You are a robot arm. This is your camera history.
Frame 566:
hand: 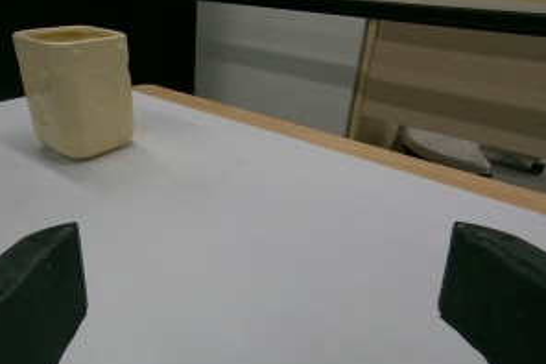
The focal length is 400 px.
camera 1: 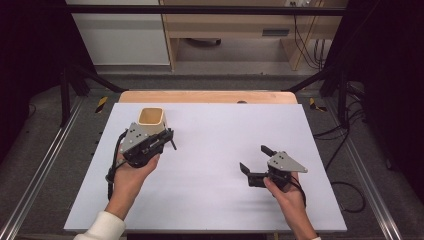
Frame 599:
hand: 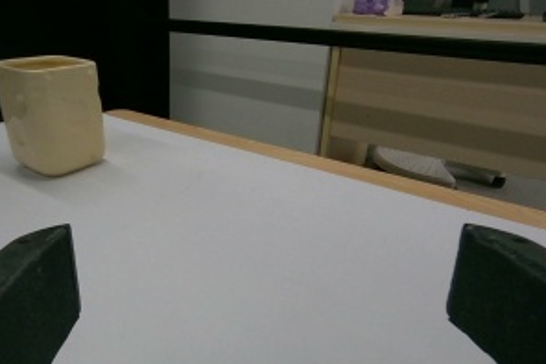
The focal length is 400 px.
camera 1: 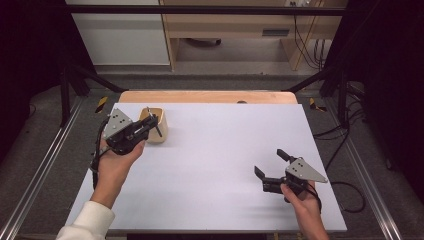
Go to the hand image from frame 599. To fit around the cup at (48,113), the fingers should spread ten centimetres.
